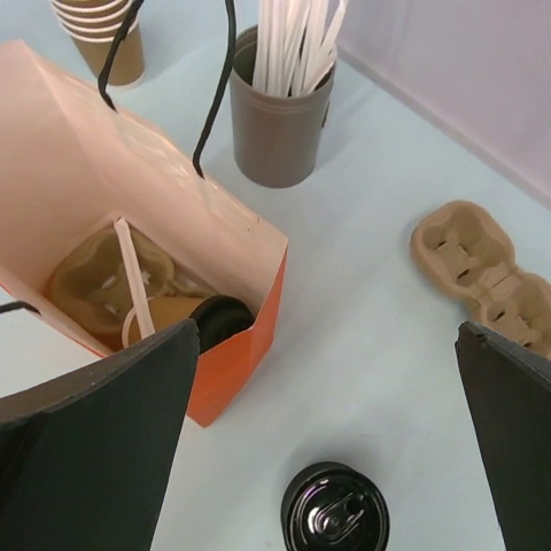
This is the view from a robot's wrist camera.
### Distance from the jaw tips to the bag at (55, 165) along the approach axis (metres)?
0.219

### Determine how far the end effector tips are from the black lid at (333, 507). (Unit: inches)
11.7

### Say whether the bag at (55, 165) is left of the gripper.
yes

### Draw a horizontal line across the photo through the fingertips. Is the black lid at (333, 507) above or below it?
below

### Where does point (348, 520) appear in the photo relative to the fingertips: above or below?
below

